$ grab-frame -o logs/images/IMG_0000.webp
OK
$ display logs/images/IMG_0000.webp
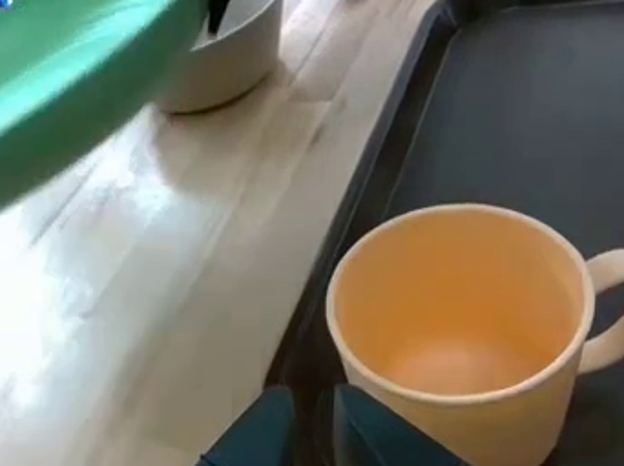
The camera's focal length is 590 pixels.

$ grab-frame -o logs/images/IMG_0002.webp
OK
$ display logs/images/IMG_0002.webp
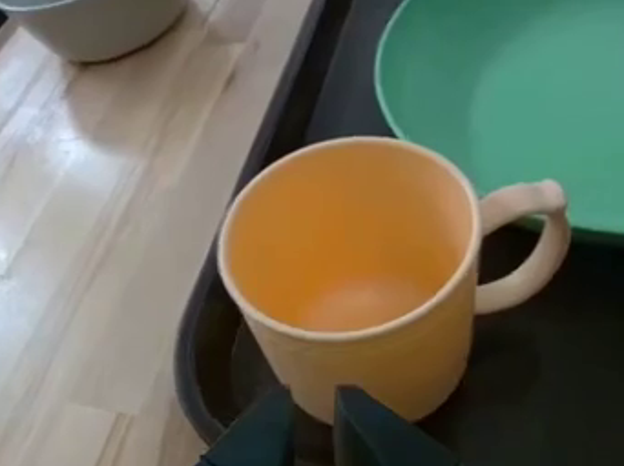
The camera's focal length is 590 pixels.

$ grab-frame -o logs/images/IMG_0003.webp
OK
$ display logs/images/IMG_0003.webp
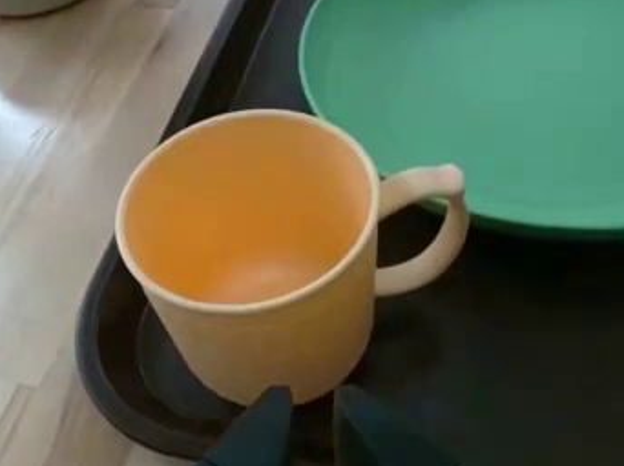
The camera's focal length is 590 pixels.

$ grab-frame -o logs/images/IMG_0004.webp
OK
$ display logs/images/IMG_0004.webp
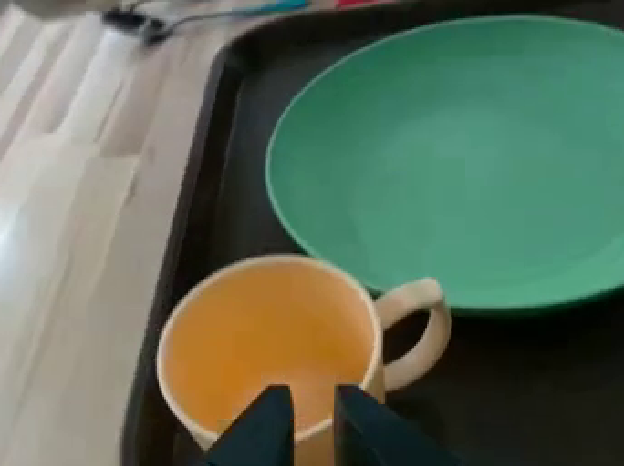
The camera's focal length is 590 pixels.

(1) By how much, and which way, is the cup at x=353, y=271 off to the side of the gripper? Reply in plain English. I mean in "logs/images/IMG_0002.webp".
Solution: For the fingers to line up with the cup at x=353, y=271, the hand should shift 2.7 centimeters to the right.
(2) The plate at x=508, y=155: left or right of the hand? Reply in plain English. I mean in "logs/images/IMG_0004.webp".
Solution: Compared with the jaws, the plate at x=508, y=155 is off to the right.
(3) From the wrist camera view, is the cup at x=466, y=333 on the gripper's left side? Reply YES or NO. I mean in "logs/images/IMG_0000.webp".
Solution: NO
